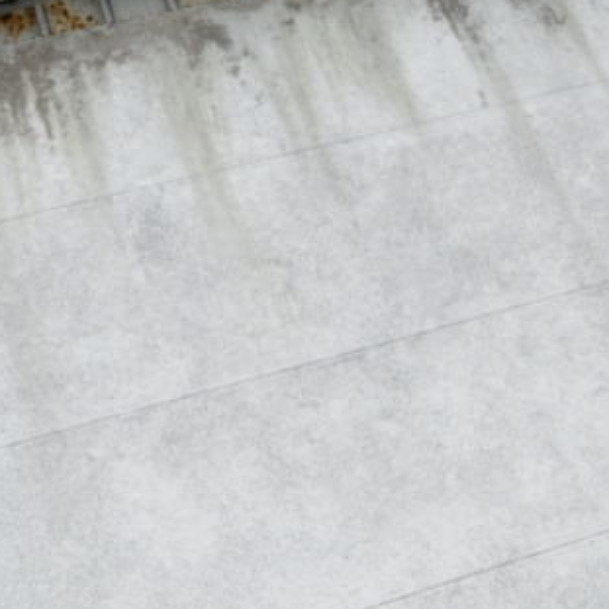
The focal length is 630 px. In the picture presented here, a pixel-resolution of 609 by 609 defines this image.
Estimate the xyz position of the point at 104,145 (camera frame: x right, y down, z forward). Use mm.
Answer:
(-1301, -1002, 4032)

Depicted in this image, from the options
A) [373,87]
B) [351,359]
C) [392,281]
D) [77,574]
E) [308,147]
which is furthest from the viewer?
[373,87]

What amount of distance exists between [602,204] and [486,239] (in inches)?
32.8

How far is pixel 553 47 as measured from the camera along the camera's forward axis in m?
4.97

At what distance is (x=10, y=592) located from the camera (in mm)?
2885

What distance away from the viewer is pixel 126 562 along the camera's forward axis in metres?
3.06

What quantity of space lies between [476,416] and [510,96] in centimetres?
228

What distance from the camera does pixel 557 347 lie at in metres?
4.03

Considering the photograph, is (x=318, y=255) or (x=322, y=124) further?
(x=322, y=124)

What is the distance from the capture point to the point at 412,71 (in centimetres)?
468

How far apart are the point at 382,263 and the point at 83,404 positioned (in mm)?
2004

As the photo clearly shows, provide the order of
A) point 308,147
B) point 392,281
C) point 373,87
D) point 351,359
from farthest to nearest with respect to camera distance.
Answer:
1. point 373,87
2. point 308,147
3. point 392,281
4. point 351,359

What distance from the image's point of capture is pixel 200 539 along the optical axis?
318 cm

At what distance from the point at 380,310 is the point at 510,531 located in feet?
4.71

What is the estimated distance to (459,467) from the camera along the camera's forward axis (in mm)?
3614

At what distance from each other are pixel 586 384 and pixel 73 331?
3.03m

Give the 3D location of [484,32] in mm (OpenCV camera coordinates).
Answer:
(1200, -1855, 4922)

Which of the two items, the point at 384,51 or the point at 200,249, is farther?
the point at 384,51

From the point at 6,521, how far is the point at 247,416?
1431mm

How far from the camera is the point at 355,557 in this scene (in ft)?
10.8

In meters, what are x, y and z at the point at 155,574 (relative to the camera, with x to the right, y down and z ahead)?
(-0.78, 1.42, 3.06)

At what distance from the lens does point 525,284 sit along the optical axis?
4.16m
